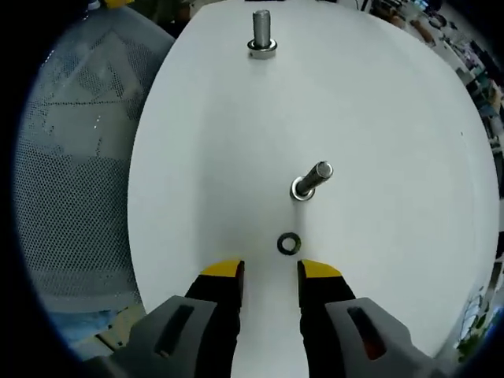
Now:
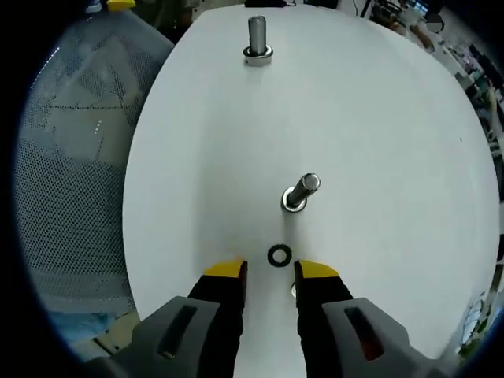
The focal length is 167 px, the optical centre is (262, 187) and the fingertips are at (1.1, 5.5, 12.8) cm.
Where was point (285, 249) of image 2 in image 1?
[294, 237]
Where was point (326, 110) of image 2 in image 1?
[330, 103]
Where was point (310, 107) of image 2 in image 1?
[315, 99]
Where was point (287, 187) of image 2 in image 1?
[295, 177]
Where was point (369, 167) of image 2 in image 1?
[373, 159]
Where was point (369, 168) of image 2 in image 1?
[373, 161]
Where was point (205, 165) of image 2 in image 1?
[209, 158]
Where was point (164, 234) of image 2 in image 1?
[167, 229]
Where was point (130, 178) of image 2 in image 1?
[134, 173]
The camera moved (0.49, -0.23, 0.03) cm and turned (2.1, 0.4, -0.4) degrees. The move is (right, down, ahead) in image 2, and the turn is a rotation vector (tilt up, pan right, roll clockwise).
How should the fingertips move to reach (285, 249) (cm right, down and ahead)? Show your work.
In image 1: (294, 237)
Lens distortion: small
Without the rotation = (294, 237) rotated by (-2.1, -0.4, 0.4) degrees = (293, 244)
Disparity in x = 293 - 285 = 8 px, too small to triangulate
Estimated depth ≈ 13.2 cm
Right of the camera ≈ 1.9 cm
Down from the camera ≈ 5.2 cm
Offset = (right, down, depth) - fingertips = (1.9, 5.2, 13.2) - (1.1, 5.5, 12.8) = (0.8, -0.3, 0.4) cm
Between the fingers? yes
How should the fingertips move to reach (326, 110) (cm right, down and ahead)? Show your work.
In image 1: (330, 103)
Lens distortion: too large to triangulate
Estimated depth ≈ 16.1 cm
Right of the camera ≈ 7.1 cm
Down from the camera ≈ -8.6 cm
Offset = (right, down, depth) - fingertips = (7.1, -8.6, 16.1) - (1.1, 5.5, 12.8) = (6.0, -14.1, 3.3) cm
Between the fingers? no
